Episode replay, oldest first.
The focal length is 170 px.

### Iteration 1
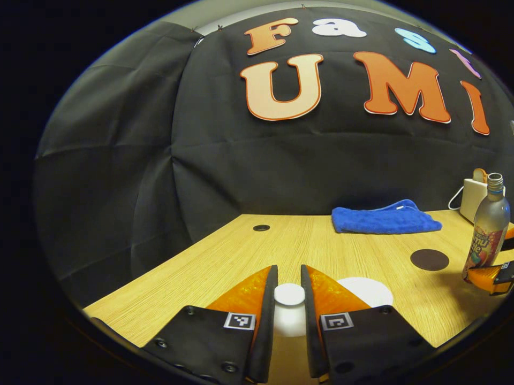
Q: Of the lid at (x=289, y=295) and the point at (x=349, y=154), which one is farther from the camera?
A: the point at (x=349, y=154)
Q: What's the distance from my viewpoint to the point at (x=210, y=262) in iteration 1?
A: 34 cm

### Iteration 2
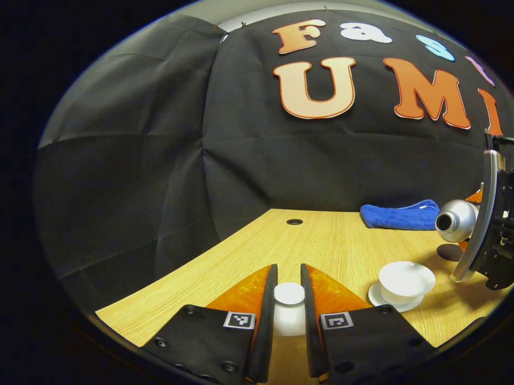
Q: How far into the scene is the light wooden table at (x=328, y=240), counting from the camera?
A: 39 cm
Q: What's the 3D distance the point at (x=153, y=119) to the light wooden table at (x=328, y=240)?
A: 67 cm

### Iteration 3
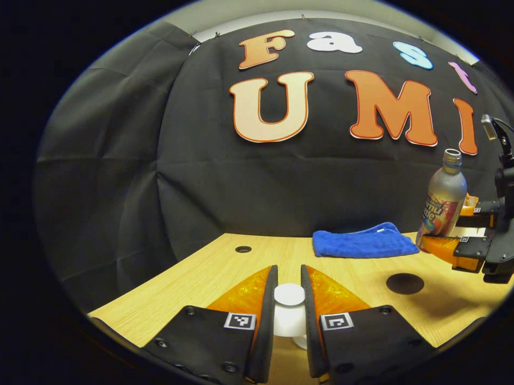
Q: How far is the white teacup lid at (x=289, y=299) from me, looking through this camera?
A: 9 cm
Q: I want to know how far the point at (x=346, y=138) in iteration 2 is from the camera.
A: 49 cm
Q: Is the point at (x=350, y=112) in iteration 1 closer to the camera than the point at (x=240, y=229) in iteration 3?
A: yep
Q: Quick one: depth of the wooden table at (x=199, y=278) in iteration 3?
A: 34 cm
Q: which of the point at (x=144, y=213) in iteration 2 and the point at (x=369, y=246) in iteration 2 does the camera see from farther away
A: the point at (x=144, y=213) in iteration 2
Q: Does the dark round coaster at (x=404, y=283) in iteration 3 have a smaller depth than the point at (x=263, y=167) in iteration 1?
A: yep
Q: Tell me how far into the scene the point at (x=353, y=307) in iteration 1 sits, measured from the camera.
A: 7 cm
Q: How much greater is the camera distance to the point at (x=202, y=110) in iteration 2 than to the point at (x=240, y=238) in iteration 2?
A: 18 cm
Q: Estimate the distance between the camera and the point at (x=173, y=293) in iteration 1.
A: 22 cm
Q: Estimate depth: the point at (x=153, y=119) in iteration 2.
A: 44 cm
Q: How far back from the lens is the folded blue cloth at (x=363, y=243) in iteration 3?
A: 41 cm
